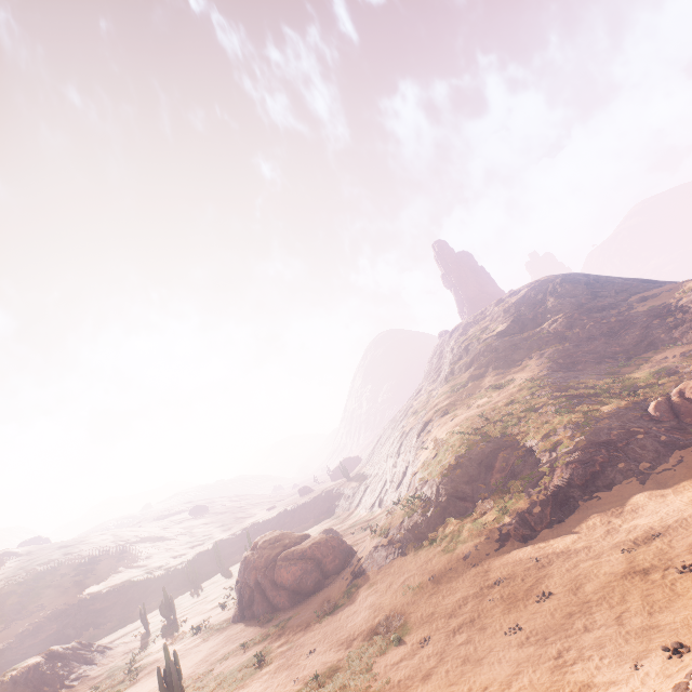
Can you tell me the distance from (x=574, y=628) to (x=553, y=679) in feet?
7.55

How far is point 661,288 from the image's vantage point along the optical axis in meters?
47.2

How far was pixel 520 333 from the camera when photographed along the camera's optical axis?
55500mm

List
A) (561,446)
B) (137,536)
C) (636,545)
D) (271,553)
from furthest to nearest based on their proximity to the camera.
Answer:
(137,536), (271,553), (561,446), (636,545)

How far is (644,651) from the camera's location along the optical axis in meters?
9.79

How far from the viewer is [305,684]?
15500mm

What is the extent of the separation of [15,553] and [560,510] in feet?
339

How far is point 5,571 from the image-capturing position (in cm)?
6512

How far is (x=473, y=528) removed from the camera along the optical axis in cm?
2141

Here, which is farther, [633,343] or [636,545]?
[633,343]

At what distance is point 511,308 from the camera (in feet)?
207

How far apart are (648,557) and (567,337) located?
37937 millimetres

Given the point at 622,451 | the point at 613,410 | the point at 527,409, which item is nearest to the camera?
the point at 622,451

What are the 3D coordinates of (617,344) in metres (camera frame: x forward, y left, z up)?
(40.44, -31.78, 0.19)

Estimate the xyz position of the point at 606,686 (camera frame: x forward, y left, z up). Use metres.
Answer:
(9.27, -6.96, -9.11)

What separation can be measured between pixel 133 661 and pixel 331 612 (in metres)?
21.4

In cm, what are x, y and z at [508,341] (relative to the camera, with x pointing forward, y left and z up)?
(5322, -2503, 75)

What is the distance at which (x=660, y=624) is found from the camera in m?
10.5

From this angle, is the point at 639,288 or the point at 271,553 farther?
the point at 639,288

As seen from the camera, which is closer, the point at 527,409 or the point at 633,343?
the point at 527,409

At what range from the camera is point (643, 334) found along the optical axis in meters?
39.0

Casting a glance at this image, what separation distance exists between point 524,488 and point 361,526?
27.5 metres

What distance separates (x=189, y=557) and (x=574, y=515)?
66.8 m
